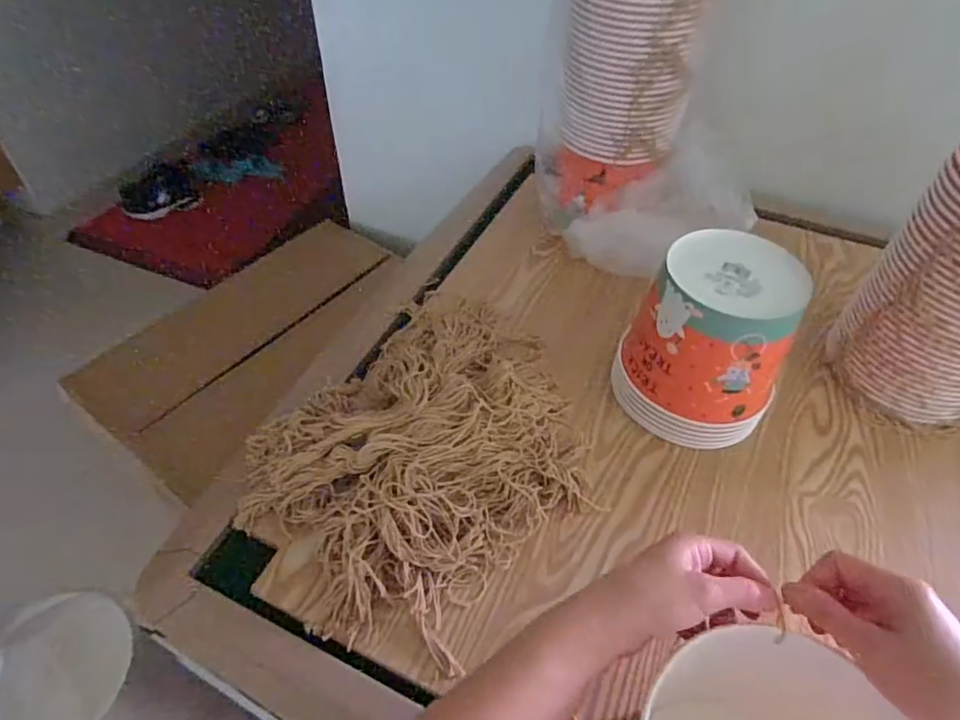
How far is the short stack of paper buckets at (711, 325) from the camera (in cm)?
57.9
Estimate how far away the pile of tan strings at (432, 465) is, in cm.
56.6
